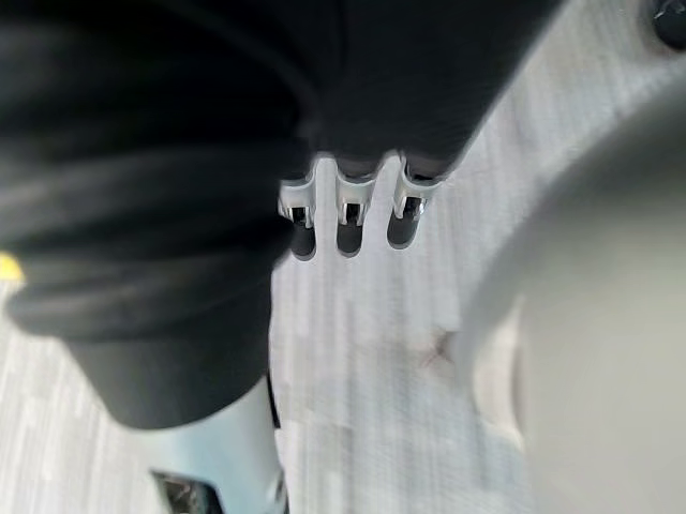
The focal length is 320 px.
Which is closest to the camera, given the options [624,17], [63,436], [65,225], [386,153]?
[65,225]

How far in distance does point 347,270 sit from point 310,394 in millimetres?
271

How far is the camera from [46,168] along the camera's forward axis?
0.040 meters

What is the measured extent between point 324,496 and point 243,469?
680mm

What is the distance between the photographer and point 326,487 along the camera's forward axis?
0.615 meters

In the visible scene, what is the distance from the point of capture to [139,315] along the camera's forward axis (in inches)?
1.83

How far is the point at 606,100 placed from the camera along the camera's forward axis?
516 mm

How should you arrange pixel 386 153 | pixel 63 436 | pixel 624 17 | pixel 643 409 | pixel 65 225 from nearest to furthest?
pixel 65 225, pixel 386 153, pixel 643 409, pixel 624 17, pixel 63 436

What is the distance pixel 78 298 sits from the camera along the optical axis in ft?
0.148

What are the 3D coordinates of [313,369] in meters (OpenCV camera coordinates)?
(-0.041, 0.212, 0.684)

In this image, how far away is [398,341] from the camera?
1.987ft

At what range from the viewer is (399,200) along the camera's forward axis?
0.439 feet

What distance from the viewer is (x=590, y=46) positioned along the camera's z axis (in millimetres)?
544

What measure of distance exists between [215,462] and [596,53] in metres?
0.779

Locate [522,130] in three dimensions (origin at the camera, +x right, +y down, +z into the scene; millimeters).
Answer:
(336, -247, 574)

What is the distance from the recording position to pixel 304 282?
742 mm

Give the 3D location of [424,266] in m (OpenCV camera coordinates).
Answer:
(0.173, -0.007, 0.609)

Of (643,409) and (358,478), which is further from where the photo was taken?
(358,478)

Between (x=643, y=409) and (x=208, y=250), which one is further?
(x=643, y=409)

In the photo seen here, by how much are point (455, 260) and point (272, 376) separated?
0.463 metres

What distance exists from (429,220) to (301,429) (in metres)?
0.495

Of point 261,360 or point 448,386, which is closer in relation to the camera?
point 261,360

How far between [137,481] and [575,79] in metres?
1.355
